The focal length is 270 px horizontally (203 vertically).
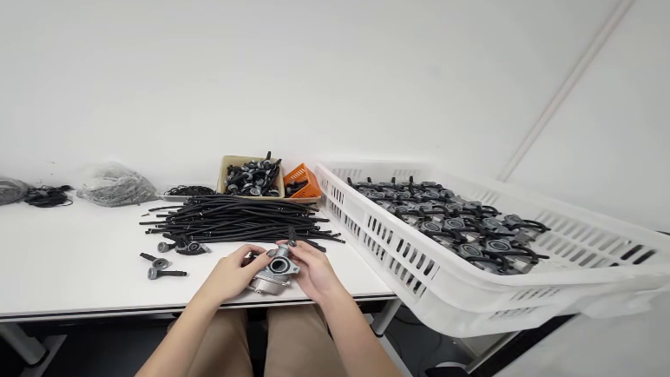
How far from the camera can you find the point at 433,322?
361mm

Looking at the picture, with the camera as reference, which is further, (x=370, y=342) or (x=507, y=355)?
(x=507, y=355)

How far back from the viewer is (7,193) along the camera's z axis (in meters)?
0.490

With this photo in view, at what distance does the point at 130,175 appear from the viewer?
0.604 metres

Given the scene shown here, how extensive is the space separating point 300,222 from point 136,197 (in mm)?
408

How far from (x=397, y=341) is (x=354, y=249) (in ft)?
2.951

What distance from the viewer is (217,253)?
44.3 centimetres

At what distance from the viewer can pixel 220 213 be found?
0.522 metres

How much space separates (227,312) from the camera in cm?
51.6

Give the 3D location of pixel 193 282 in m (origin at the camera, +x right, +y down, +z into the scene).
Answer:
(-0.212, 0.185, 0.361)

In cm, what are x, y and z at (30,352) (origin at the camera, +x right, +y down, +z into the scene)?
(-92.5, 65.5, 58.3)

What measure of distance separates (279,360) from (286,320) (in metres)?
0.102

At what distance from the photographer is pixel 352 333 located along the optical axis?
323 mm

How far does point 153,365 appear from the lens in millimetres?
224

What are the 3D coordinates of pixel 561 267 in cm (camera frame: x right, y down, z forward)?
(44.7, 21.6, 62.1)

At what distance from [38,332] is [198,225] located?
856 mm

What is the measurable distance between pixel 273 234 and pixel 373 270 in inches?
8.16

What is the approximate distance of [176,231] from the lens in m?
0.473

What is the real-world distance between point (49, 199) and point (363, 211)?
0.709m
